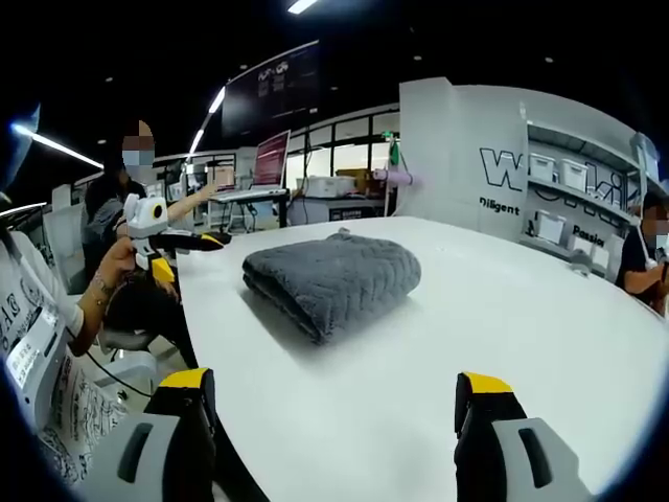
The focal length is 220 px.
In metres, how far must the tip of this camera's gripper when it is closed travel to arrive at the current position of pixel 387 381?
0.069

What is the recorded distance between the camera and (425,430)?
0.119 m

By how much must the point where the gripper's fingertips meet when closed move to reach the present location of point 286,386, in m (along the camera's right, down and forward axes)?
(-0.052, 0.042, 0.035)

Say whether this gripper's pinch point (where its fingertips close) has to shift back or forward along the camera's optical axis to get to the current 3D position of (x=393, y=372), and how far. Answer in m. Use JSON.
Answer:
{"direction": "forward", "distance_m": 0.052}

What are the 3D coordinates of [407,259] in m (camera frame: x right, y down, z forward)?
(0.090, -0.012, 0.268)

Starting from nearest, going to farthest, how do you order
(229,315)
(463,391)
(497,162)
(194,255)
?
(463,391)
(229,315)
(194,255)
(497,162)

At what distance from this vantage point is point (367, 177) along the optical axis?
2.692 meters

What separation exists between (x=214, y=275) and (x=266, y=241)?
24.6 centimetres

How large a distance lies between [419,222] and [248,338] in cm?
102.7

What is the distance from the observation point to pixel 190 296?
0.948ft

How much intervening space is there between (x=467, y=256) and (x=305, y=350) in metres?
0.514

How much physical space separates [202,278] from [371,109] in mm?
4195

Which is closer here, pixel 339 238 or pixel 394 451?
pixel 394 451

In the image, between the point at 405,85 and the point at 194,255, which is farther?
the point at 405,85

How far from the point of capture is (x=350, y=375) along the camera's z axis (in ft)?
0.582

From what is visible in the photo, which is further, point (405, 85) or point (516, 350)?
point (405, 85)

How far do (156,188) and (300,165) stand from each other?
3.930 metres

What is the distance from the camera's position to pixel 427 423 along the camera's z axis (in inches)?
4.94

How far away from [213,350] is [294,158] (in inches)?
229.24

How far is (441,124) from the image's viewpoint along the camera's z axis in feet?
6.839

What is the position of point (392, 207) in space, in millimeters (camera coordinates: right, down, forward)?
(750, -811, 2752)

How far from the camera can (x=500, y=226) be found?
201.6 cm

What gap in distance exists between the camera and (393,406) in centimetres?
14.4

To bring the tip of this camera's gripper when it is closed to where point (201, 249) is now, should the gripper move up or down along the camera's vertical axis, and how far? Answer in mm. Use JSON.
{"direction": "up", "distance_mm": 93}

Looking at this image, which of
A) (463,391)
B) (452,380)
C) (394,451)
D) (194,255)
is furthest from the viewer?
(194,255)

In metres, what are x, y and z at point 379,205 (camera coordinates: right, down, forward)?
(0.566, -0.809, 2.678)

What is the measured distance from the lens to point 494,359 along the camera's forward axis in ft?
0.584
